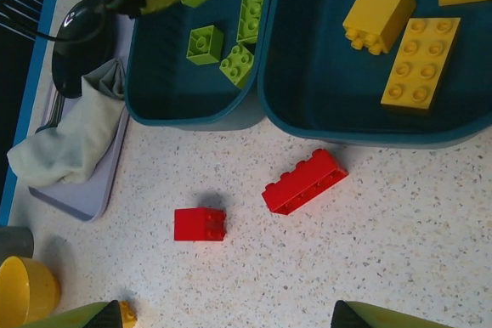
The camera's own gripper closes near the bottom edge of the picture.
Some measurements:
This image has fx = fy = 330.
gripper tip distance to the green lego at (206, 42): 32.1 centimetres
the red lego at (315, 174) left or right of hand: right
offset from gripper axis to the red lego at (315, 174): 7.0 centimetres right / 2.7 centimetres down
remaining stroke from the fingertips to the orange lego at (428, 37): 18.6 centimetres
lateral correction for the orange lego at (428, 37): right
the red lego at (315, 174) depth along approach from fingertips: 16.7 centimetres
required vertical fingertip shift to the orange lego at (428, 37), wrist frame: 6.9 centimetres up
